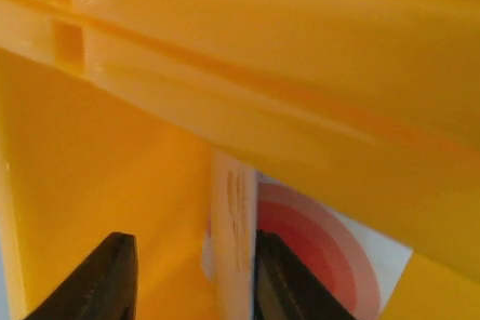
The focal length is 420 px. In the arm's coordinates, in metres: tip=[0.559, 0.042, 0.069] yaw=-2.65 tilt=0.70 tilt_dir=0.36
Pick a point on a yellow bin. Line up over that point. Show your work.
Yellow bin: pixel (154, 24)
Where the gripper would land: (270, 193)
Error right in the image ≈ 0.017 m (as if seen from straight overhead; perspective puts the point's pixel left of the landing spot)
Error up in the image ≈ 0.057 m
Image right, in the arm's axes = (cos(yaw), sin(yaw)) = (cos(-2.65), sin(-2.65)) = (-0.882, -0.472)
Image up, in the arm's axes = (-sin(yaw), cos(yaw)) = (0.472, -0.882)
Move = error right · image right + error up · image up = 0.017 · (-0.882, -0.472) + 0.057 · (0.472, -0.882) = (0.012, -0.058) m
Target = tip + move = (0.559, 0.042) + (0.012, -0.058) = (0.571, -0.016) m
Distance to move = √(0.012² + (-0.058)²) = 0.059 m
Lined up before moving (within 0.02 m)? 0.059 ≥ 0.02, so no
